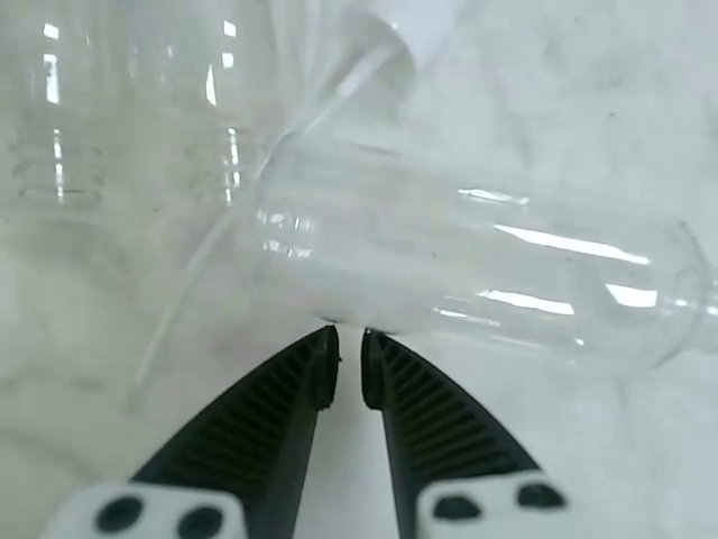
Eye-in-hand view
Checking: how far is the point at (113,222) from my camera right now?
A) 9 centimeters
B) 14 centimeters
B
i need the depth for the point at (139,128)
A) 135 centimeters
B) 14 centimeters
C) 64 centimeters
D) 30 centimeters
B
Less than 20 centimeters from the camera: is that where the point at (528,350) is?
A) No
B) Yes
B
Depth of the point at (196,383) from the viewer?
A) 49 centimeters
B) 26 centimeters
C) 14 centimeters
C
What depth would a depth sensor at the camera report for the point at (567,149)?
A) 14 centimeters
B) 10 centimeters
C) 7 centimeters
D) 5 centimeters
A
Find the real distance, not the image one, between the point at (611,85) and the point at (54,200).
A) 34 centimeters
B) 74 centimeters
C) 16 centimeters
C
